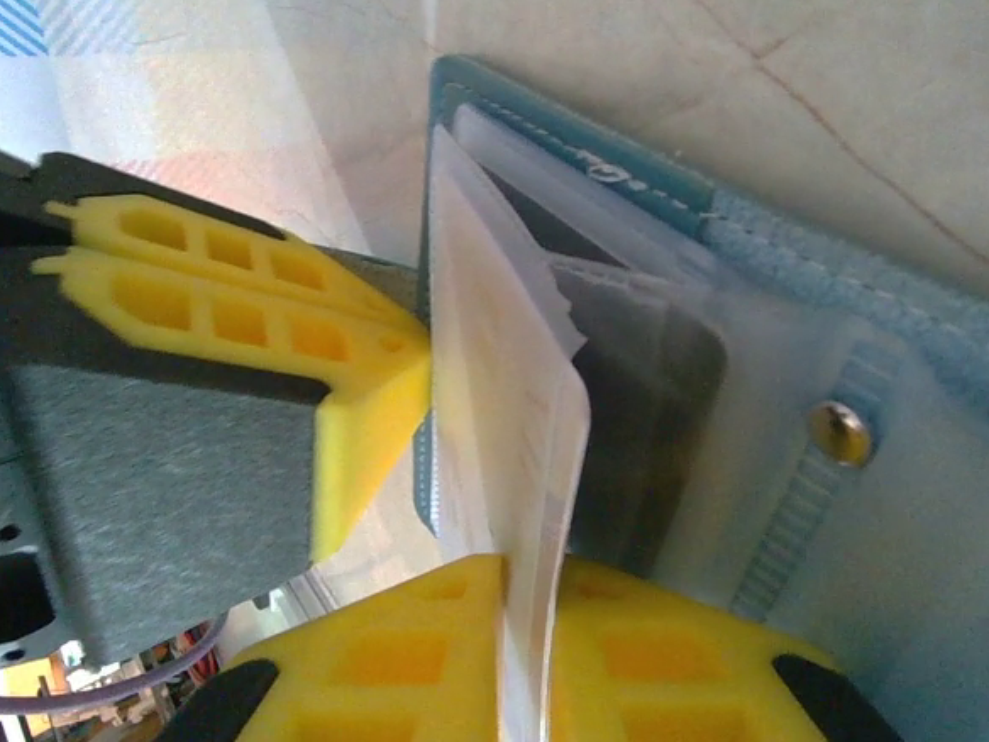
Operator check: the metal snap stud left or right of TCP? Tell me briefly. Answer: Right, as far as I can tell.
Wrist camera view: which way, up or down, to aim the gripper at the metal snap stud? Answer in a sentence. Answer: Go up.
